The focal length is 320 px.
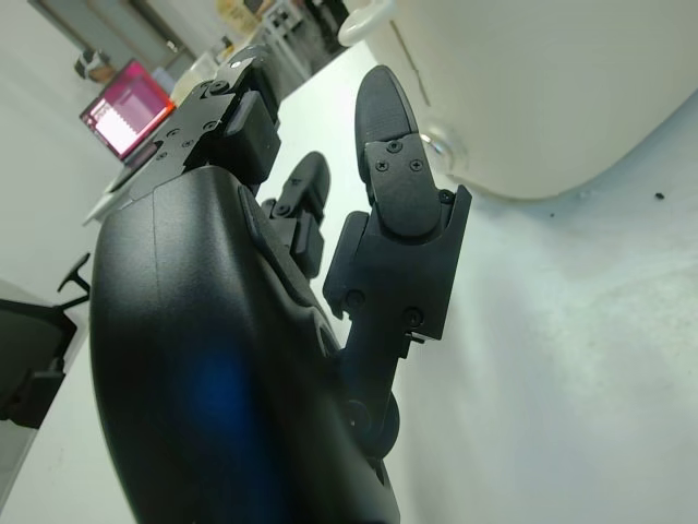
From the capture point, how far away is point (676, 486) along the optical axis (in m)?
0.087

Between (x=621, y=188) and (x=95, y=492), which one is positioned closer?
(x=621, y=188)

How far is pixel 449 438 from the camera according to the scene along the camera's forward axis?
0.428 feet

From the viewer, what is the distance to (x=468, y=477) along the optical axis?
0.391 feet

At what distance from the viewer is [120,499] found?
228 mm

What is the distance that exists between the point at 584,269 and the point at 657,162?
0.061 meters

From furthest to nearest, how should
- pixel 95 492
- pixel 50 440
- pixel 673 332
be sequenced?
pixel 50 440
pixel 95 492
pixel 673 332

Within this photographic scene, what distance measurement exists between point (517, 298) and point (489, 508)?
0.081 metres

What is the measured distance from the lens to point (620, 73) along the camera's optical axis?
12.1 cm

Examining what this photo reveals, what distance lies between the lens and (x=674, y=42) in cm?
12.0

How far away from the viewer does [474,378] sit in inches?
5.40

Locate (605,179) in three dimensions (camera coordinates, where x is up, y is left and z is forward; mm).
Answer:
(35, -125, 151)

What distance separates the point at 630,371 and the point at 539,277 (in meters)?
0.048

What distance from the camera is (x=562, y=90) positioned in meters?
0.121

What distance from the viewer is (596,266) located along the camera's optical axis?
133 millimetres

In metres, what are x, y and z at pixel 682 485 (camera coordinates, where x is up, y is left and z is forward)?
(-0.066, -0.098, 0.086)

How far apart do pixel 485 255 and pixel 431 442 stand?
0.300ft

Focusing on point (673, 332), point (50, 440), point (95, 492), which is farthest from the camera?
point (50, 440)

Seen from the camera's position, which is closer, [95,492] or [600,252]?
[600,252]

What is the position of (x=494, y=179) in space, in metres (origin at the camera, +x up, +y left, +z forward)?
(0.036, -0.076, 0.159)

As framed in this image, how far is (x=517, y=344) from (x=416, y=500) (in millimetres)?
74

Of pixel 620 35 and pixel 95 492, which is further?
pixel 95 492

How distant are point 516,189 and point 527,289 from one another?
0.157 feet
